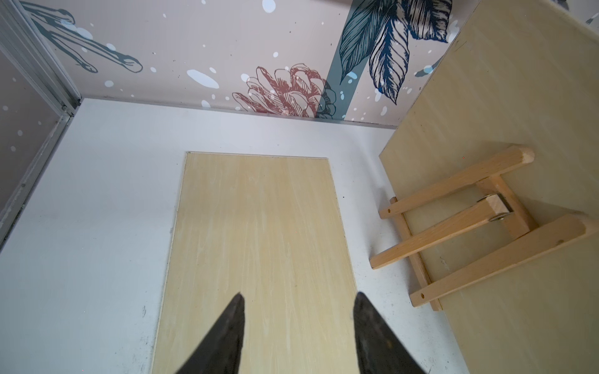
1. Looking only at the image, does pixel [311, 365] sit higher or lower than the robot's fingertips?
lower
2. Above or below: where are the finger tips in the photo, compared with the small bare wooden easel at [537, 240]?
below
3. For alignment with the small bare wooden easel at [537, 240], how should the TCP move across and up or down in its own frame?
right: 220 millimetres, then down: 43 millimetres
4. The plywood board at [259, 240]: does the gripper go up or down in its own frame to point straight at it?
down
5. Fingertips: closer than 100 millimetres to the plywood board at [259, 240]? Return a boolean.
false
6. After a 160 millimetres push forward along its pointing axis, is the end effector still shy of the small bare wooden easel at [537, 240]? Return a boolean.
false
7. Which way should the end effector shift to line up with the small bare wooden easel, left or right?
right
